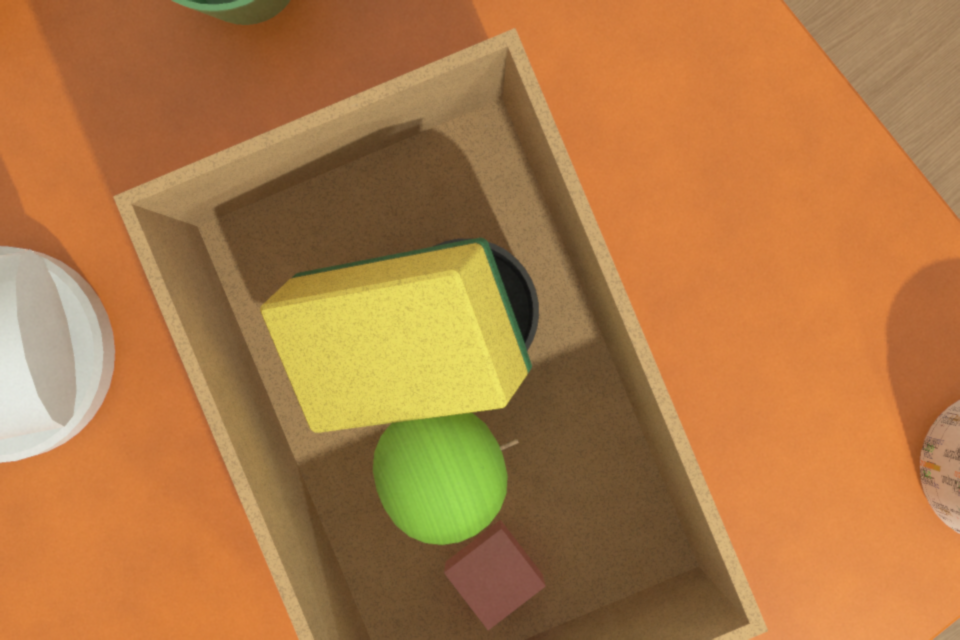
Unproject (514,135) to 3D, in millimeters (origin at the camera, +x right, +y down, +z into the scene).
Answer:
(20, -104, 881)

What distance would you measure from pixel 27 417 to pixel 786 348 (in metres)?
0.415

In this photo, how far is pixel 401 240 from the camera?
88.1 cm

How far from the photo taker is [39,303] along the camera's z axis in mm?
782

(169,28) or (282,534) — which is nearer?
(282,534)

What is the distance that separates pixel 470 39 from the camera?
884mm

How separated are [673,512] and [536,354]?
0.388ft

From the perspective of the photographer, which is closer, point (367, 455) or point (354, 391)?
point (354, 391)

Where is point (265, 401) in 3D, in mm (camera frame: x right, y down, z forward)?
(-119, 45, 861)

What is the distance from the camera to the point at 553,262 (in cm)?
88.1

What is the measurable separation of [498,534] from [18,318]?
0.277m

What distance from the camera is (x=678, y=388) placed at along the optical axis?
0.884 metres

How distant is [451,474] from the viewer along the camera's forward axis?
752 millimetres

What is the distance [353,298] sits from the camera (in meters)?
0.746

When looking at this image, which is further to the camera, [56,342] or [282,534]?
[56,342]

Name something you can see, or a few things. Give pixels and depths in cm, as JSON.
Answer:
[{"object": "cube", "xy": [494, 575], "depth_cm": 84.1}]

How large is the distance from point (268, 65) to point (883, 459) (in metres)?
0.415

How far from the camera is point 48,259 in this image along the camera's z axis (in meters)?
0.855
